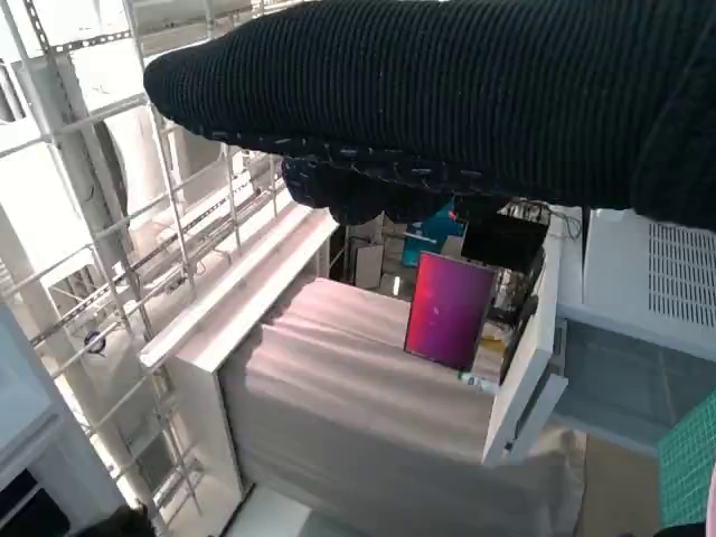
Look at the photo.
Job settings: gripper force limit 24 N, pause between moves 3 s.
What distance separates the point at column 448, row 101 from the camera? Reply in plain English. Answer: From where the picture was taken, the point at column 448, row 101 is about 0.066 m away.
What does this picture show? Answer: It shows a tilted view of a cluttered indoor space with a white wire grid on the left, a red-to-purple screen by a pale draped surface, and a dark ribbed object across the top.
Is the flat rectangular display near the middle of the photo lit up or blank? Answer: The display is lit up.
camera to pixel column 413, row 101 distance pls
Reply in plain English. Answer: The z-distance from the camera to pixel column 413, row 101 is 0.068 m.
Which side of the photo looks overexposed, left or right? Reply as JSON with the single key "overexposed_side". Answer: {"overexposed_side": "left"}
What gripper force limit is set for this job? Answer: The gripper force limit is 24 N.
